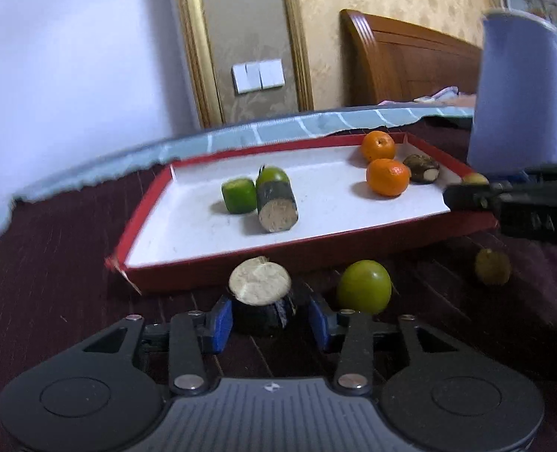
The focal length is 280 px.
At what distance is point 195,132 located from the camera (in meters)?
0.574

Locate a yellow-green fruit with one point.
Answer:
(476,179)

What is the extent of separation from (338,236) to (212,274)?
0.279 ft

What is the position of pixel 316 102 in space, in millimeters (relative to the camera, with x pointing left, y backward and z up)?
(-152, -1014, 485)

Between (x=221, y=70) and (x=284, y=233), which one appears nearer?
(x=284, y=233)

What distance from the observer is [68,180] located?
1.593 feet

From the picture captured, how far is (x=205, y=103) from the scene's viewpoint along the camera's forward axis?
765 millimetres

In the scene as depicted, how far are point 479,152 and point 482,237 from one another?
165 millimetres

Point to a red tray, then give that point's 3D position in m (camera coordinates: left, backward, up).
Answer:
(214, 260), at (0.040, -0.170, -0.021)

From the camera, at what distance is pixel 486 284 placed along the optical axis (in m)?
0.155

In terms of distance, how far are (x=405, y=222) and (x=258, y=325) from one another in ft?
0.386

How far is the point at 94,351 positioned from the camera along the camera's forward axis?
68mm

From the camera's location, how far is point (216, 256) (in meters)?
0.168

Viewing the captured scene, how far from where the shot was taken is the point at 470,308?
0.147 meters

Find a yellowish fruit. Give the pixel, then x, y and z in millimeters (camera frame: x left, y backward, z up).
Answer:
(492,266), at (-149, -150, -27)

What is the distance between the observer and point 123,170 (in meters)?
0.462

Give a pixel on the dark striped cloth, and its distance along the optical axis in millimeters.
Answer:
(50, 264), 236 millimeters

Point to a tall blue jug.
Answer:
(520, 93)

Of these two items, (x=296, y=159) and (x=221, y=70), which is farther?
(x=221, y=70)

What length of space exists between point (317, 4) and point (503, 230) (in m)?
1.115

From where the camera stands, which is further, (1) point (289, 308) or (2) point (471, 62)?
(2) point (471, 62)

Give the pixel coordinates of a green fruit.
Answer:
(363, 287)

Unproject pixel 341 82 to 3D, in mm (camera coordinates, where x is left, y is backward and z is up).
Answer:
(-262, -1024, 590)
